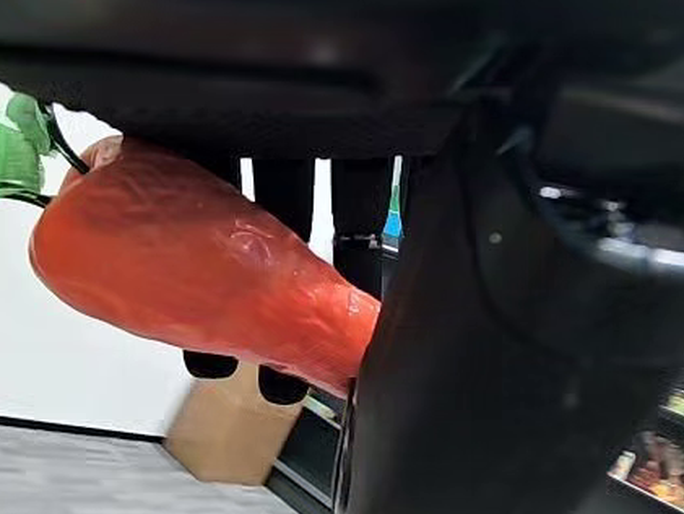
### Is pixel (226,163) nearer the camera than pixel (668,52), or is it the reverse?
Pixel (668,52).

### Say the depth of pixel (333,85).
58 millimetres.

### Pixel (207,200) or pixel (194,108): which one is farther away from the camera?
Pixel (207,200).

